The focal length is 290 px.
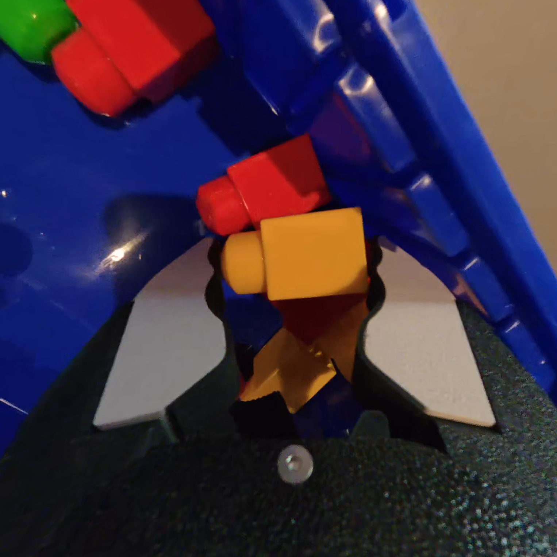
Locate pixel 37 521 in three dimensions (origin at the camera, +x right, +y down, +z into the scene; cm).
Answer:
(-3.7, 3.7, 5.0)

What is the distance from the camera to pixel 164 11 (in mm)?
102

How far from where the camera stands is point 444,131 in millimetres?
62

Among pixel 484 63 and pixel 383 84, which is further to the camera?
pixel 484 63

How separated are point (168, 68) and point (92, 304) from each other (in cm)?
13.2

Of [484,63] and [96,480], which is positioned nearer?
[96,480]

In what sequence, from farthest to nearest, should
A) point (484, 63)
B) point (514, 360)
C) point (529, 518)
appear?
point (484, 63) > point (514, 360) > point (529, 518)

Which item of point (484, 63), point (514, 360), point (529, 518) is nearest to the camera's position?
point (529, 518)

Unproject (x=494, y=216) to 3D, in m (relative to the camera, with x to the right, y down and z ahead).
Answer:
(0.055, -0.016, 0.070)

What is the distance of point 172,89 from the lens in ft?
0.442

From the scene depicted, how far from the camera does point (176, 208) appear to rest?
0.159 metres

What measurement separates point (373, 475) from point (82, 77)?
15.0cm

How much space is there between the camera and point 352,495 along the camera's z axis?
0.047 m

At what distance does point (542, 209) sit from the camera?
0.178 m

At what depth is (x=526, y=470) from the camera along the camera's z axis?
5.2 cm

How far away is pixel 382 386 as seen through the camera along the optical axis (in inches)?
2.85

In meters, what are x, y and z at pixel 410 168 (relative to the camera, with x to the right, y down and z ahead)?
(0.036, -0.030, 0.075)

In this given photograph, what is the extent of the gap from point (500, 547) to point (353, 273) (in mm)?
78

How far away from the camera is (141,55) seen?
4.21 inches

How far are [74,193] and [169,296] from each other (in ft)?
0.323

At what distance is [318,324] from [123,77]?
0.137 metres

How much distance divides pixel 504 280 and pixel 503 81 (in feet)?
0.448
